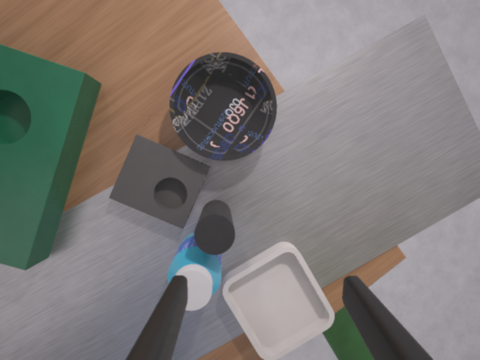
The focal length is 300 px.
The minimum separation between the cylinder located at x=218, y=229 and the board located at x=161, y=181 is 1.0 centimetres.
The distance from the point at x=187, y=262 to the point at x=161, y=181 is 9.9 centimetres.
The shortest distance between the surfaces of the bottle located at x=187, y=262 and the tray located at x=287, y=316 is 1.4 centimetres.
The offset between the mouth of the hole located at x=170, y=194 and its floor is 1.3 centimetres.
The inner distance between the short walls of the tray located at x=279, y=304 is 8.6 centimetres.
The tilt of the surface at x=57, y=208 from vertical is 0°.
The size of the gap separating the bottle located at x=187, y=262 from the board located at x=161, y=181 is 1.0 centimetres.
